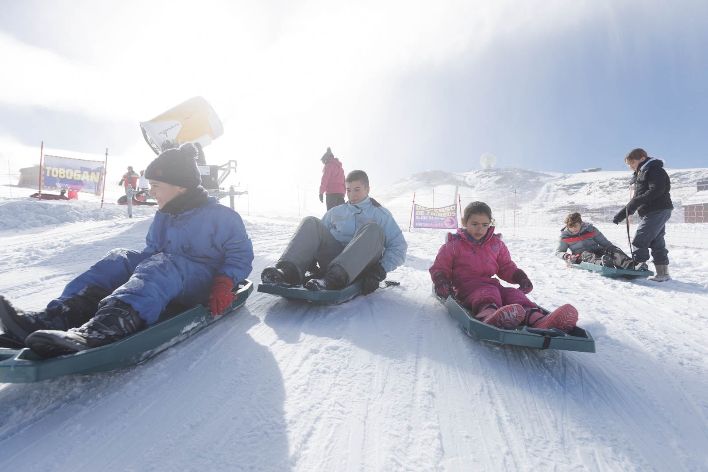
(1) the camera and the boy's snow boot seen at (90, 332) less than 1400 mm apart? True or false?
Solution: true
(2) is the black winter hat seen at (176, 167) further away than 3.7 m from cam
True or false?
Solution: false
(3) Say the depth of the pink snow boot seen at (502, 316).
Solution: The depth is 133.1 cm.
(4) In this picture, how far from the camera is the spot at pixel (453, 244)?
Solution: About 190.3 cm.
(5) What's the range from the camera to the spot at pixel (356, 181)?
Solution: It's 218.1 cm away.
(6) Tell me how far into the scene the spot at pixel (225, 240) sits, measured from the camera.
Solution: I'd estimate 160.4 cm.
